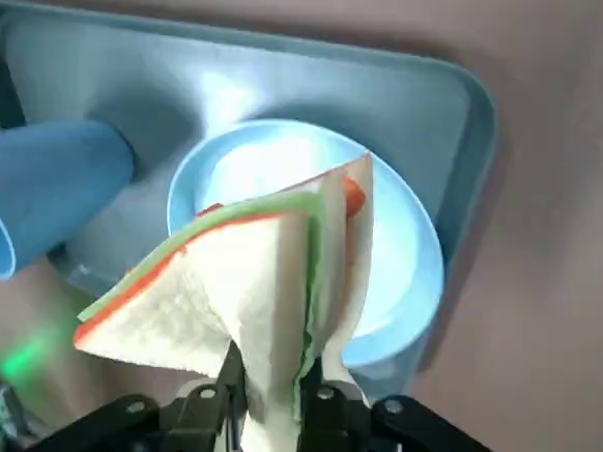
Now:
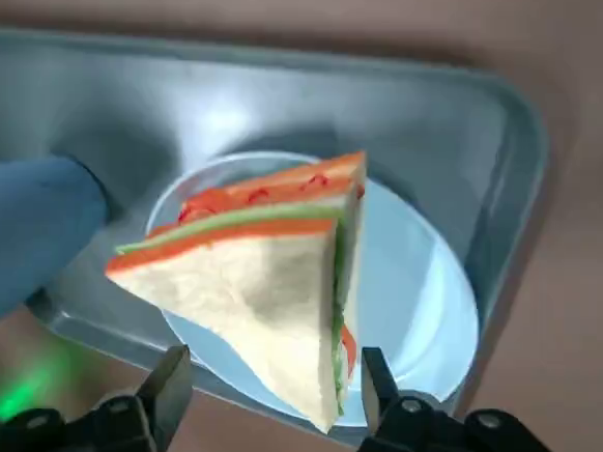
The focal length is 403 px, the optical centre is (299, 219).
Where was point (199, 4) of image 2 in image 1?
out of view
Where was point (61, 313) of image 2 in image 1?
[78, 267]
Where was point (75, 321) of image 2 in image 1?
[89, 276]
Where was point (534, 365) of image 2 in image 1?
[490, 315]
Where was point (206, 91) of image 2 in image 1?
[228, 69]
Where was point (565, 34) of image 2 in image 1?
[517, 38]
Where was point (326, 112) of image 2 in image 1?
[328, 91]
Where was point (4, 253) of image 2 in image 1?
[53, 196]
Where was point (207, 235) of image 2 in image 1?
moved
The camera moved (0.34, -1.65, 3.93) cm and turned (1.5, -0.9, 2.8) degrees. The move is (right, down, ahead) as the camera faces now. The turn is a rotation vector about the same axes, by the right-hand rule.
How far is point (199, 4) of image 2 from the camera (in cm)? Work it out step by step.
In image 1: out of view, so can't triangulate
Depth: about 17.6 cm
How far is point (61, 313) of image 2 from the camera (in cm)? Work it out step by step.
In image 1: (78, 267)
Lens distortion: small
Corrected for the turn = (78, 267) rotated by (-1.5, 0.9, -2.8) degrees = (88, 288)
Parallax in x = 88 - 61 = 27 px
Pixels from centre = 88 - 299 = -211 px
Depth = (focal length * move right - pixels from centre * move ahead) / parallax = (403 * 0.34 - (-211) * 3.93) / 27 = (137.02 - (-829.23)) / 27 = 966.25 / 27 = 35.8 cm
